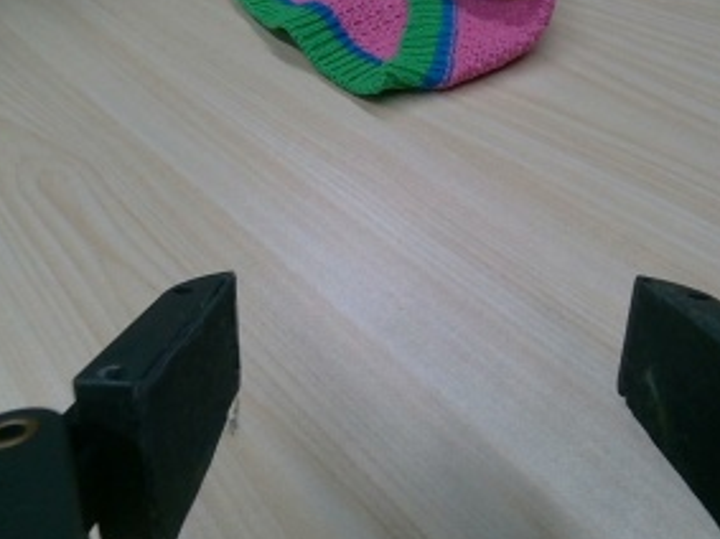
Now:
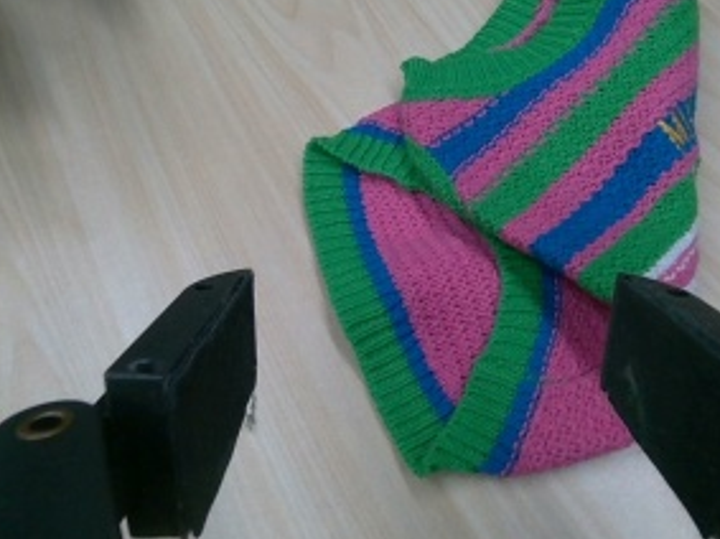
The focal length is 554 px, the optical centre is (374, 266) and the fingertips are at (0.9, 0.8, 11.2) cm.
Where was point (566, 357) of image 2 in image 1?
[467, 17]
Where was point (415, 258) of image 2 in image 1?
out of view
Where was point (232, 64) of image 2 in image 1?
out of view
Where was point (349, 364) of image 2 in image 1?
[300, 68]
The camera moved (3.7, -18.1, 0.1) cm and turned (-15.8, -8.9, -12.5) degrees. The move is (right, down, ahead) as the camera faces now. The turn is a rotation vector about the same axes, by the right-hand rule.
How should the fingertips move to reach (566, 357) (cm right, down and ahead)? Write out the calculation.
In image 1: (467, 17)
Lens distortion: small
Corrected for the turn = (467, 17) rotated by (15.8, 8.9, 12.5) degrees = (671, -173)
Disparity in y = -173 - 357 = -530 px
Pixels from centre = -173 - 266 = -439 px
Depth = (focal length · move down - pixels from centre · move ahead) / disparity = (554 · (-18.1) - (-439) · 0.1) / (-530) = (-10027.4 - (-43.9)) / (-530) = -9983.5 / (-530) = 18.8 cm
Right of the camera = (x - centre x) · depth / focal length = (566 - 374) · 18.8 / 554 = 6.5 cm
Down from the camera = (y - centre y) · depth / focal length = (357 - 266) · 18.8 / 554 = 3.1 cm
Offset = (right, down, depth) - fingertips = (6.5, 3.1, 18.8) - (0.9, 0.8, 11.2) = (5.6, 2.3, 7.6) cm
Would closing now pinch that exact spot? no
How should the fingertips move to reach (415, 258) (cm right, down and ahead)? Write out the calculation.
In image 1: out of view, so can't triangulate
Depth by eye ≈ 20.5 cm
Right of the camera = (x - centre x) · depth / focal length = (415 - 374) · 20.5 / 554 = 1.5 cm
Down from the camera = (y - centre y) · depth / focal length = (258 - 266) · 20.5 / 554 = -0.3 cm
Offset = (right, down, depth) - fingertips = (1.5, -0.3, 20.5) - (0.9, 0.8, 11.2) = (0.6, -1.1, 9.3) cm
Would closing now pinch that exact spot? no
